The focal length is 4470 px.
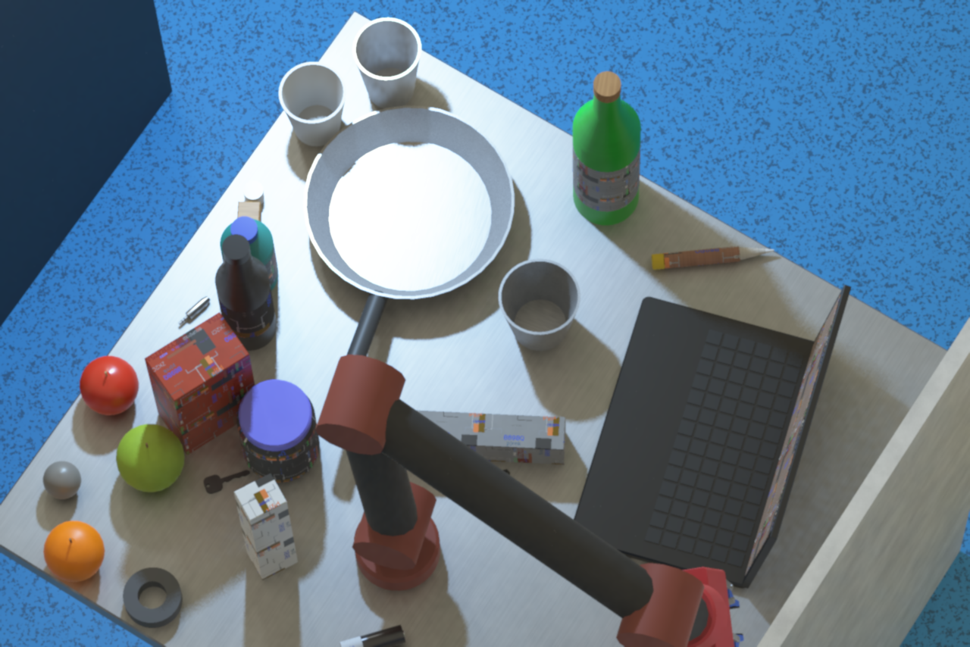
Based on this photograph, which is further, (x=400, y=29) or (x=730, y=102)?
(x=730, y=102)

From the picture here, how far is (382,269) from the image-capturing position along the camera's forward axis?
5096 millimetres

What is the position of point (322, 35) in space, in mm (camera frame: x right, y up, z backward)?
(-214, 380, -5898)

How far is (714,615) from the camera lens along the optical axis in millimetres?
4685

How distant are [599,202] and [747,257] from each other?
18.3cm

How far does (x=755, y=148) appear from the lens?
229.28 inches

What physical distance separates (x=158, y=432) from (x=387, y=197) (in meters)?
0.40

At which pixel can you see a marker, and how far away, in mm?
[704, 257], 5080 mm

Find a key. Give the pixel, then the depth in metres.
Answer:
(218, 481), 5.005 metres

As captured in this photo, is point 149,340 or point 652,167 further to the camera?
point 652,167

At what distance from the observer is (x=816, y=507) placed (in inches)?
196.14

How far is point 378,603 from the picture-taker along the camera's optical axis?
4951mm

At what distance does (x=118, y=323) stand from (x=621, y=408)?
0.97 meters

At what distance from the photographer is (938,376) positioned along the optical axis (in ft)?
15.39

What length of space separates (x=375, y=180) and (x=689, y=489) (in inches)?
20.56

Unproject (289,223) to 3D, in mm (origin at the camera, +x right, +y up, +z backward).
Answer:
(-224, 115, -5125)

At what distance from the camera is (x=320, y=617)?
494.6cm

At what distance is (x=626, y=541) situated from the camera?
4959 mm
